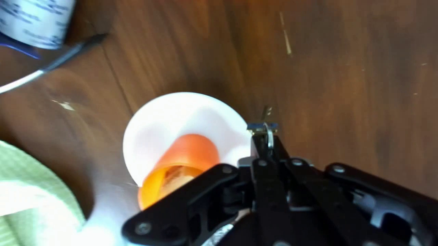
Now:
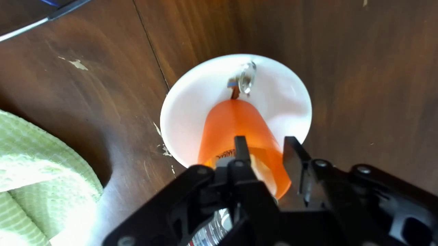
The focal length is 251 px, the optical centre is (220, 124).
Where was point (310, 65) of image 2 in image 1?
[255, 103]
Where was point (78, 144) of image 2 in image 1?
[66, 174]
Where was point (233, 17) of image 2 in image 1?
[183, 66]
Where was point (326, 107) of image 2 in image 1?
hidden
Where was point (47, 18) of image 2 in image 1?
[41, 70]
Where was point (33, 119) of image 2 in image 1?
[31, 152]
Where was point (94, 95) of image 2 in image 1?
[78, 131]
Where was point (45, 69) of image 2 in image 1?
[42, 110]
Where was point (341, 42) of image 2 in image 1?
[278, 83]
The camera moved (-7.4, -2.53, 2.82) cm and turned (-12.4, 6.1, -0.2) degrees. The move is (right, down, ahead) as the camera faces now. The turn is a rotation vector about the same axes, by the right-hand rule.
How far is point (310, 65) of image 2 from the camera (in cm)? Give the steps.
Match in image 1: (255, 103)
Lens distortion: small
With the camera's turn undone = (255, 103) rotated by (12.4, -6.1, 0.2) degrees = (229, 47)
Shift in x = 229 - 310 = -81 px
Pixels from centre = 229 - 220 = 9 px
Depth = (focal length * move right - pixels from centre * move ahead) / shift = (251 * (-7.4) - 9 * 2.82) / (-81) = (-1857.4 - 25.38) / (-81) = -1882.78 / (-81) = 23.2 cm
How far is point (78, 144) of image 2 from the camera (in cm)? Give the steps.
Match in image 1: (66, 174)
Lens distortion: small
With the camera's turn undone = (66, 174) rotated by (12.4, -6.1, 0.2) degrees = (30, 120)
Shift in x = 30 - 78 = -48 px
Pixels from centre = 30 - 220 = -190 px
Depth = (focal length * move right - pixels from centre * move ahead) / shift = (251 * (-7.4) - (-190) * 2.82) / (-48) = (-1857.4 - (-535.8)) / (-48) = -1321.6 / (-48) = 27.5 cm
